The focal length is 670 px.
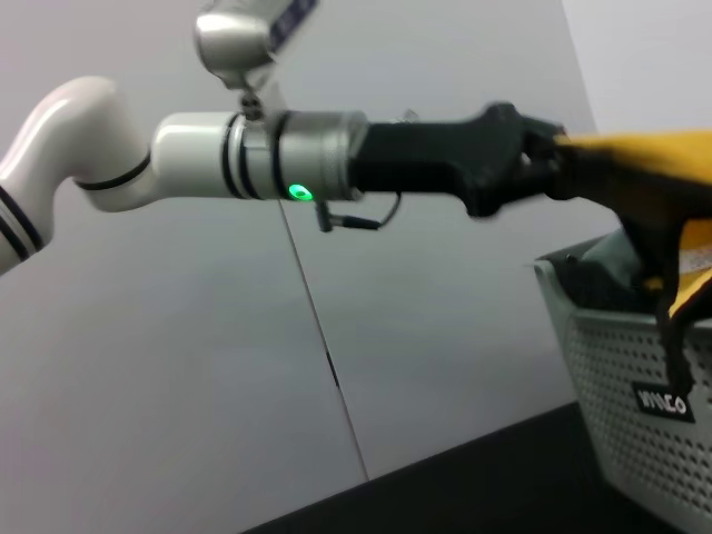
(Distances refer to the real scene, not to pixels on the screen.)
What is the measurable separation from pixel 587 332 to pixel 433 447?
1.038 ft

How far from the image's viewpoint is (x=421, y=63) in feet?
2.51

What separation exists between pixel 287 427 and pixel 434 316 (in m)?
0.20

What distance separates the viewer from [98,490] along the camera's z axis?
0.66m

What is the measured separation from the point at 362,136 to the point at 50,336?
1.324 feet

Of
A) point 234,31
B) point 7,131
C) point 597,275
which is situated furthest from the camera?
point 7,131

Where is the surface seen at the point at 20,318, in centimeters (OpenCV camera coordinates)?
(-32.4, 4.7, 64.4)

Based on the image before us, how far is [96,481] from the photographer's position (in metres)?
0.66

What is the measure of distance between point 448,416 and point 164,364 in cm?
31.7

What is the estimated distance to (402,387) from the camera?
2.458 feet

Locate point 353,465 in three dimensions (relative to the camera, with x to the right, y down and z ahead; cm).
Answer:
(-1.1, 21.4, 73.5)

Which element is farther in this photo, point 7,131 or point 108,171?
point 7,131

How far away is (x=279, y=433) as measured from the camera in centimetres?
71.3

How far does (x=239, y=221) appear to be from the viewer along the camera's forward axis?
70.1cm

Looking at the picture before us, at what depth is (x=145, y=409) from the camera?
0.68m

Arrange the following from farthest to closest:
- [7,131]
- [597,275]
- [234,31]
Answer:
[7,131] → [597,275] → [234,31]

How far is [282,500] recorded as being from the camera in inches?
28.08

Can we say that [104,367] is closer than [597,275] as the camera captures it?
No

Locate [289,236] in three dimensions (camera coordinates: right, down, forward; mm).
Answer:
(-78, -35, 717)

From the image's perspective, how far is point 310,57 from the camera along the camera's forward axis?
728 mm

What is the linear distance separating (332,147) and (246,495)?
17.06 inches

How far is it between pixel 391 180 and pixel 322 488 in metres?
0.43
